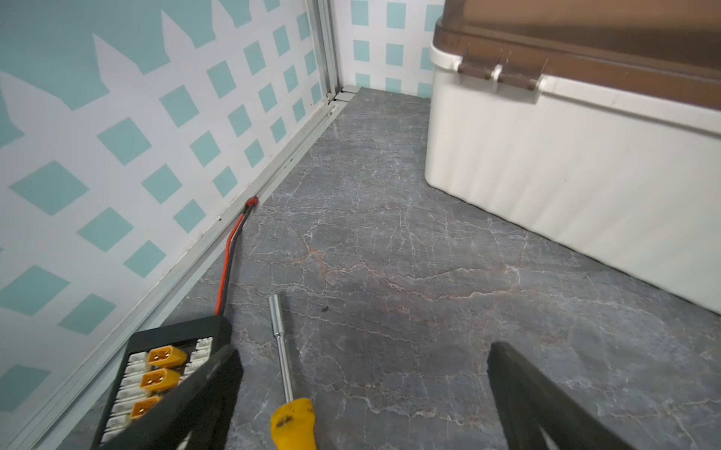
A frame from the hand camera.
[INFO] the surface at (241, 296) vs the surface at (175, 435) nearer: the surface at (175, 435)
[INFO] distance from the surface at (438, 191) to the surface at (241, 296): 22.1 centimetres
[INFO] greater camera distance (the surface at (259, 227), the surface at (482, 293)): the surface at (259, 227)
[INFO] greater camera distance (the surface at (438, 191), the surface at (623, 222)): the surface at (438, 191)
